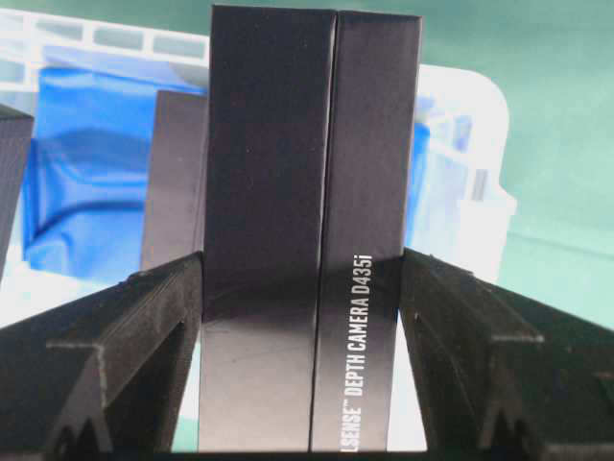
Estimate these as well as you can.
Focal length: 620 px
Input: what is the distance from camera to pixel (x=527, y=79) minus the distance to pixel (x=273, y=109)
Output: The difference in camera distance, pixel (x=527, y=79) minus pixel (x=273, y=109), is 292 mm.
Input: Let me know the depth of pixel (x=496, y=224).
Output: The depth of pixel (x=496, y=224) is 297 mm.
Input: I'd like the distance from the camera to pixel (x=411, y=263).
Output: The camera is separated from pixel (x=411, y=263) by 134 mm.
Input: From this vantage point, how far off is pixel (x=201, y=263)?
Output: The camera sees pixel (x=201, y=263) at a depth of 143 mm.
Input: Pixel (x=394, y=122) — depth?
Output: From the lens, pixel (x=394, y=122) is about 137 mm away.
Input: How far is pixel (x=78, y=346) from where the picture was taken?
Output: The distance between the camera and pixel (x=78, y=346) comes out to 91 mm.
